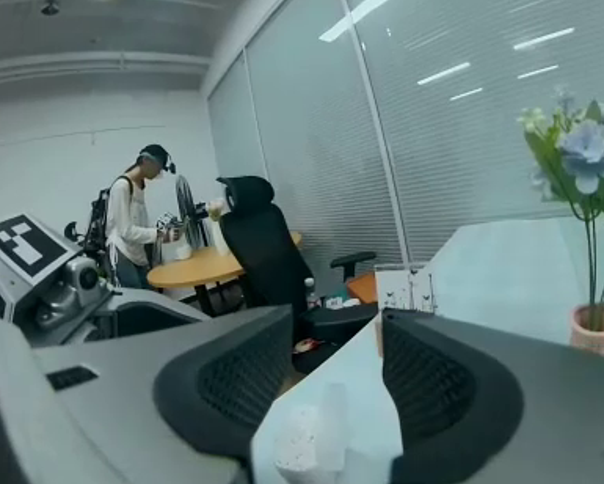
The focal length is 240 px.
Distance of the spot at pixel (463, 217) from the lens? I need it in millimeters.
Around 829 millimeters
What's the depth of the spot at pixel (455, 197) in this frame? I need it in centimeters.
Around 82.8 centimeters
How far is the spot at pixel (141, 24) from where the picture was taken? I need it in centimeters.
Around 162.6 centimeters
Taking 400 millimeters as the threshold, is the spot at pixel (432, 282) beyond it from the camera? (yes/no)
No
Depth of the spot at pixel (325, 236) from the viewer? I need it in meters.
Around 1.533 meters
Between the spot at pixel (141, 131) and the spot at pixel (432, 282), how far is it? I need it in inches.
Around 122.3 inches
